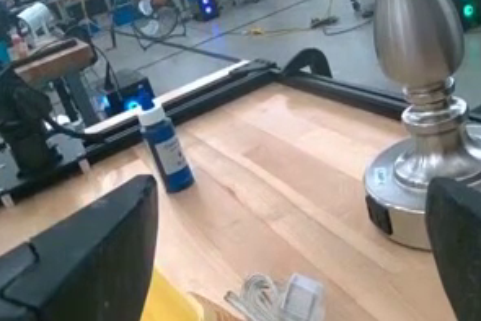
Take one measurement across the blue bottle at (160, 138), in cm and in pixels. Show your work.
Actual size ≈ 9.5 cm
Endpoints: (149, 109), (181, 190)
Size in pixels = √((181 - 149)² + (190 - 109)²) = 87 px
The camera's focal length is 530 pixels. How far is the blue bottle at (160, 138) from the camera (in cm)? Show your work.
Depth = focal length × actual size / size in pixels = 530 × 9.5 / 87 = 57.9 cm
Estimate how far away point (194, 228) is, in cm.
50.3
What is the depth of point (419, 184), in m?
0.39
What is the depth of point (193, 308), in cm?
28.4
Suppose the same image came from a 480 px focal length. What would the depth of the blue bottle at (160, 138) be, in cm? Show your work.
Depth = focal length × actual size / size in pixels = 480 × 9.5 / 87 = 52.4 cm
